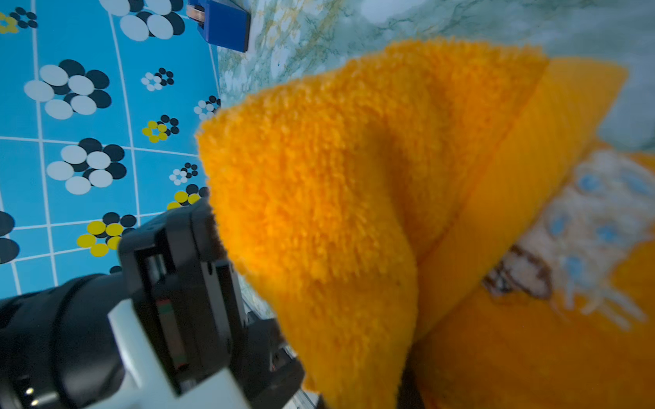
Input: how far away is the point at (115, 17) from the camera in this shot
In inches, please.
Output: About 23.5 in
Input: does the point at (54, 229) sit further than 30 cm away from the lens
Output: Yes
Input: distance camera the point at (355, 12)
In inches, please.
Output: About 9.9 in
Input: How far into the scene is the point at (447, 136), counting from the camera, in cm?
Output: About 5.3 cm
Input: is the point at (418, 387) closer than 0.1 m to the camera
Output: Yes
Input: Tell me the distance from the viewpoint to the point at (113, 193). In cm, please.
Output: About 64.8 cm
